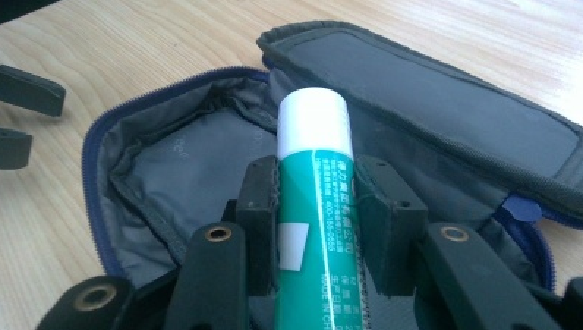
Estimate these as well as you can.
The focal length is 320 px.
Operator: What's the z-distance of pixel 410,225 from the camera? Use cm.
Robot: Approximately 7.2 cm.
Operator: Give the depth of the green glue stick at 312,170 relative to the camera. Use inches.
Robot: Somewhere near 3.6 in.
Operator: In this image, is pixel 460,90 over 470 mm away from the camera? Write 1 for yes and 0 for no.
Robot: 0
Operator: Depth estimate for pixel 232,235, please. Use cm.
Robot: Around 6.8 cm.
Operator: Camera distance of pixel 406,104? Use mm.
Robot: It's about 170 mm away.
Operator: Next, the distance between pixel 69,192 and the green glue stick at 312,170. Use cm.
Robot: ~18.1 cm
